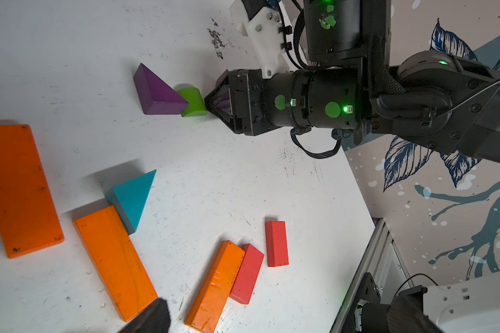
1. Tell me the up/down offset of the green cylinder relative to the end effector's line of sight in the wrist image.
4.8 centimeters up.
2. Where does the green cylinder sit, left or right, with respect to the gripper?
Left.
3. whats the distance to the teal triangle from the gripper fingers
17.0 centimeters.
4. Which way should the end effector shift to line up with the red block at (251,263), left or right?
Left.
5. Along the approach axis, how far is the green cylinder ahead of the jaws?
23.9 centimeters.
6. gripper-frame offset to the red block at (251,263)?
3.4 centimeters left, 13.4 centimeters down, 15.1 centimeters forward.
